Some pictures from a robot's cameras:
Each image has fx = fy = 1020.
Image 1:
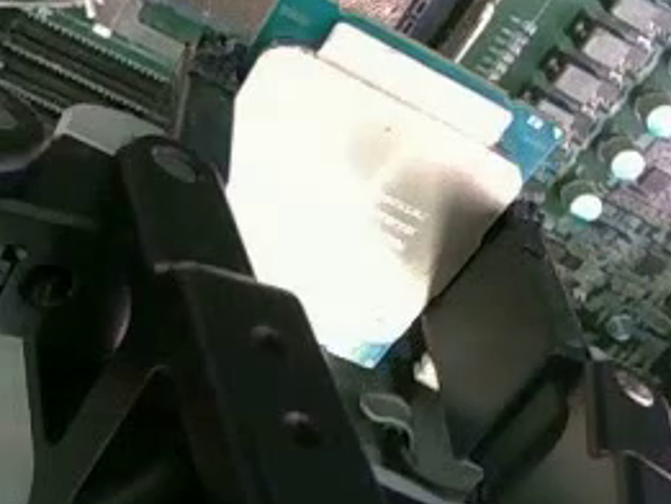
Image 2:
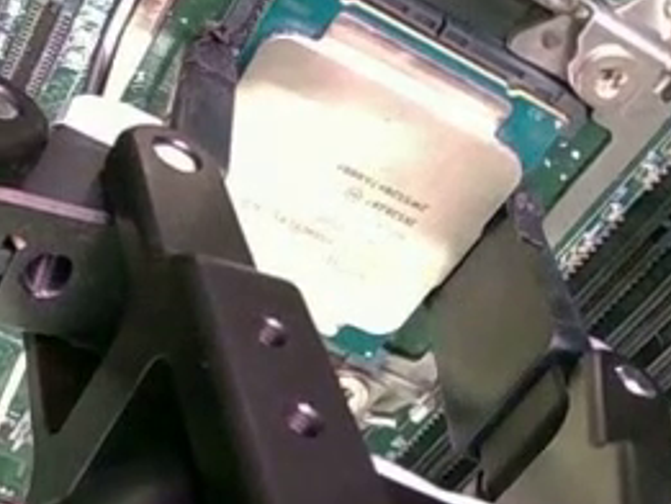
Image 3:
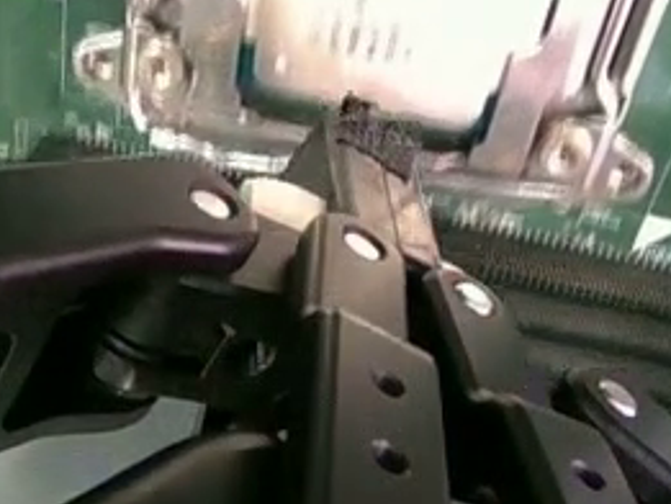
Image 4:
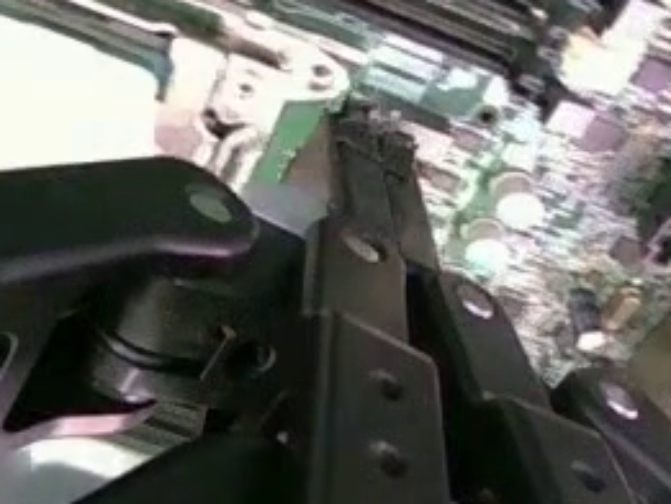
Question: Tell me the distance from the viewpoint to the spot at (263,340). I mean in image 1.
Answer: Roughly 87 millimetres.

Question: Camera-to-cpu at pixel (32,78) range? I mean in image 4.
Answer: Roughly 186 millimetres.

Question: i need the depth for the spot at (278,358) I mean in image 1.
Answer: Roughly 86 millimetres.

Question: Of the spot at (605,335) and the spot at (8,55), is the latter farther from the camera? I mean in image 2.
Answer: Nope.

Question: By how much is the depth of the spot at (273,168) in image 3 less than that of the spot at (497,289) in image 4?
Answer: 39 millimetres.

